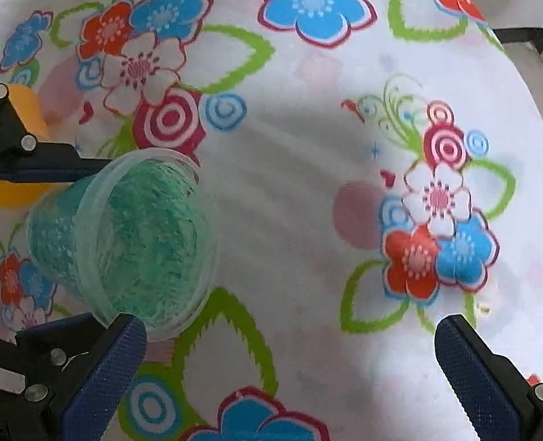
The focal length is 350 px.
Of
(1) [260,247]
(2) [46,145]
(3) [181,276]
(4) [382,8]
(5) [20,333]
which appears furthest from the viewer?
(4) [382,8]

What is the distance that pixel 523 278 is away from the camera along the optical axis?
0.522ft

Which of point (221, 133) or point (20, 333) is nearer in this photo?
point (20, 333)

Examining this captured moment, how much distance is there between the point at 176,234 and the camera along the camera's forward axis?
15.6 cm

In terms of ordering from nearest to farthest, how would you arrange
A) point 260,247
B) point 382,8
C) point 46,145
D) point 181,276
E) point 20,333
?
1. point 20,333
2. point 46,145
3. point 181,276
4. point 260,247
5. point 382,8

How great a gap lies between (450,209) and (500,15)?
1113 mm

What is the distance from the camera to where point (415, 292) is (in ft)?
0.55

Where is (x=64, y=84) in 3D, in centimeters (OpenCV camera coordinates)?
(-16.8, -10.9, 23.0)

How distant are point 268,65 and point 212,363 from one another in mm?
178

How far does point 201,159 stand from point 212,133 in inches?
0.67

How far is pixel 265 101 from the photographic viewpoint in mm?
199

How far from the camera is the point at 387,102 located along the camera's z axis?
189mm

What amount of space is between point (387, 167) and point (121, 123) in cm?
17.0

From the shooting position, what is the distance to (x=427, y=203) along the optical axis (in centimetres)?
17.5

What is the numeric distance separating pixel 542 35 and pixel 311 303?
139.5 centimetres

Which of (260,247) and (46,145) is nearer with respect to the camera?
(46,145)

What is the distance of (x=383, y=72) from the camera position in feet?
0.64

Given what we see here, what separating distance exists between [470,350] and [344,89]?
161 millimetres

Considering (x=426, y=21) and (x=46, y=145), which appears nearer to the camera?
(x=46, y=145)

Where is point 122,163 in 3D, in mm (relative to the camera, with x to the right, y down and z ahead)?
(-56, -21, 122)

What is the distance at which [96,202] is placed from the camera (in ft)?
0.37

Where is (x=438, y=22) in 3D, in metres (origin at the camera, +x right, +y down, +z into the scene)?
(0.116, -0.141, 0.197)

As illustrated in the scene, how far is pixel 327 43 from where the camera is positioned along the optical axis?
202 mm
